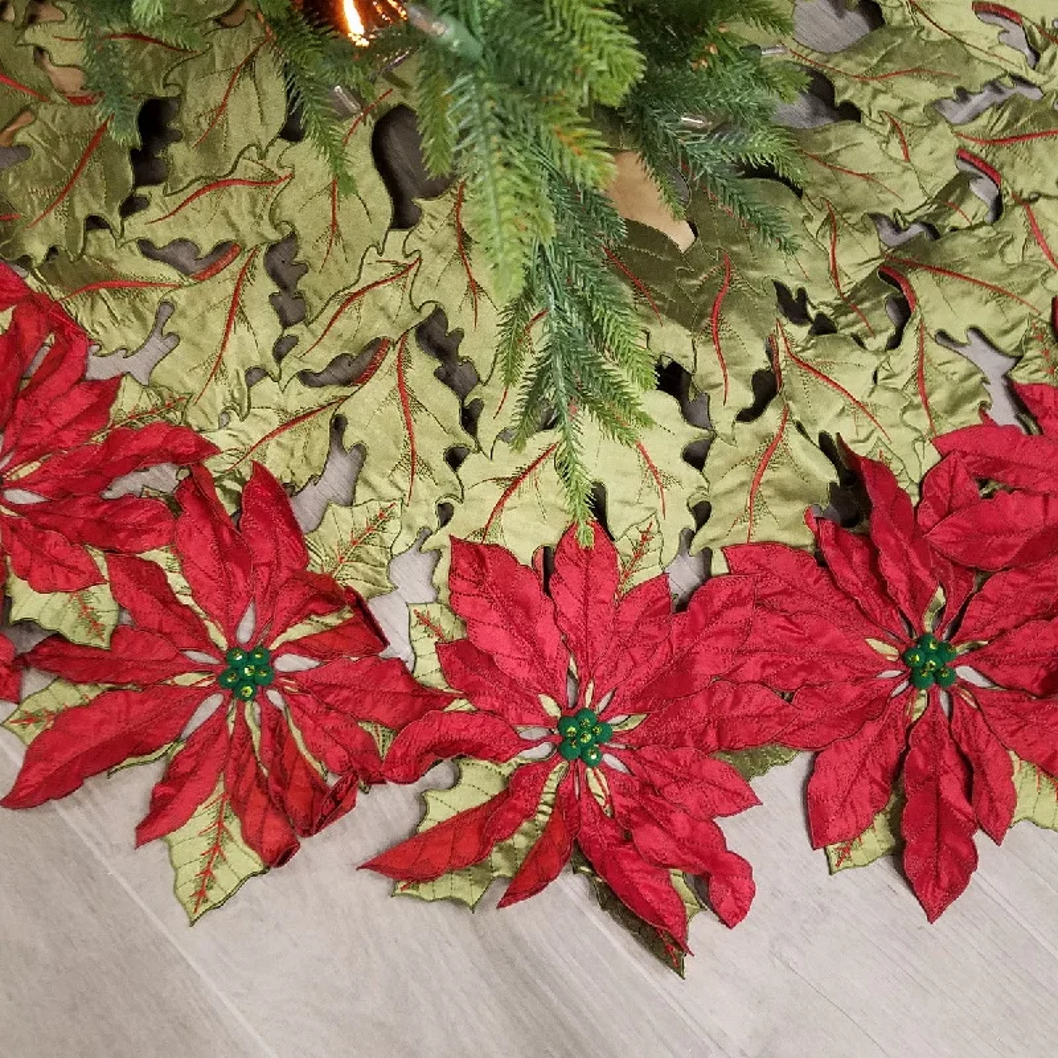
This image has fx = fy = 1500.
the red fabric petal at (935,813) max extent = 111mm
distance from camera to the red poinsettia flower at (593,730) = 743mm
the red fabric petal at (935,813) physical width = 35mm
measured depth of the red fabric petal at (935,813) = 743mm
the red poinsettia flower at (593,730) physical width = 223mm
